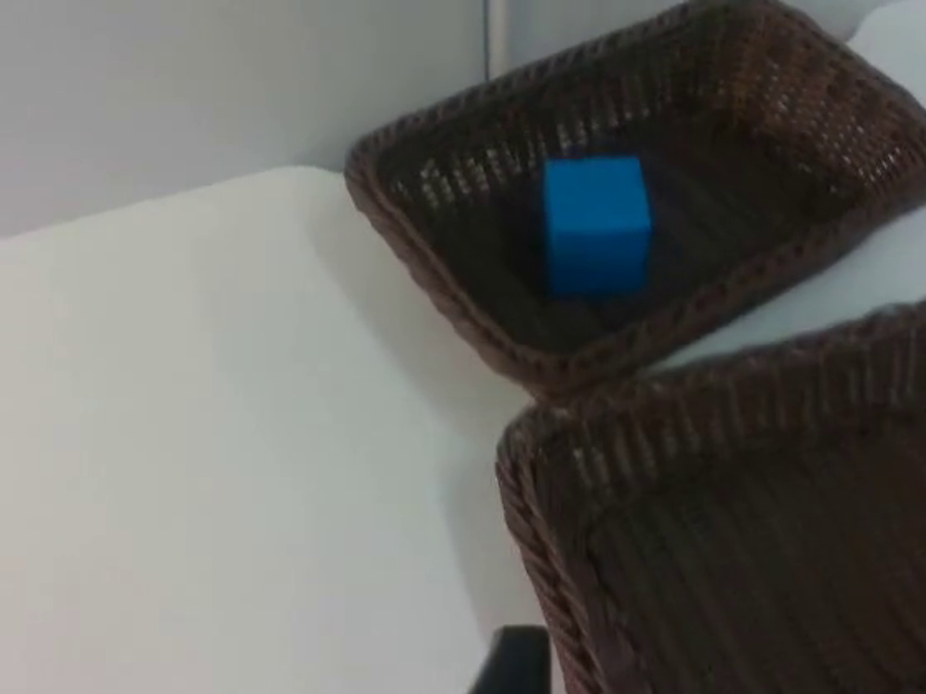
How wide should I open the fingers to get around the blue cube? Roughly is fine.
Answer:
About 5 cm
So how far away from us is the blue cube in this picture? Roughly is fine.
Answer:
About 50 cm
